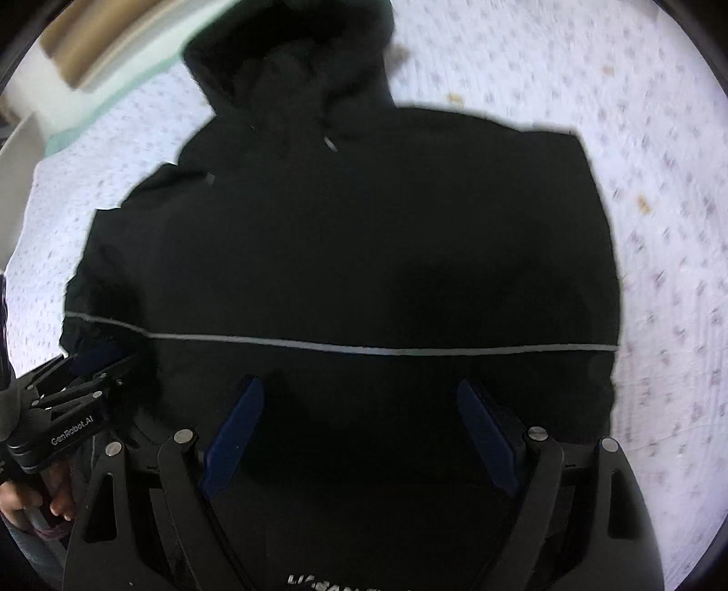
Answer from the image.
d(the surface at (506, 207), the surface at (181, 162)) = 0.33 m
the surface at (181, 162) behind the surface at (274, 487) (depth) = 0.11 m
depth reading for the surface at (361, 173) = 0.18 m
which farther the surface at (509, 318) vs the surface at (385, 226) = the surface at (385, 226)
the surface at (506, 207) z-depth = 0.14 m
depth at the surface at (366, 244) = 0.16 m
